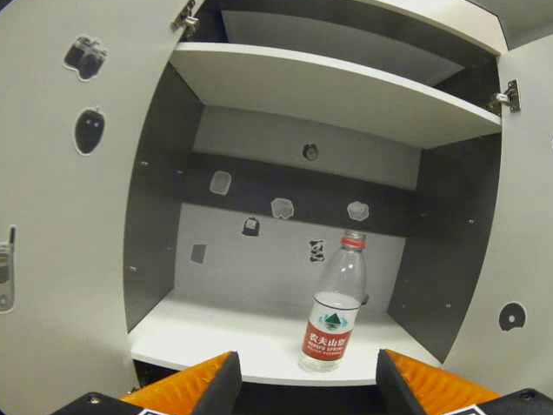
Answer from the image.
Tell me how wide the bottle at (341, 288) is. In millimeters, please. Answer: 58 millimeters
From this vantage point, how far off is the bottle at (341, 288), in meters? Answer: 0.319 meters
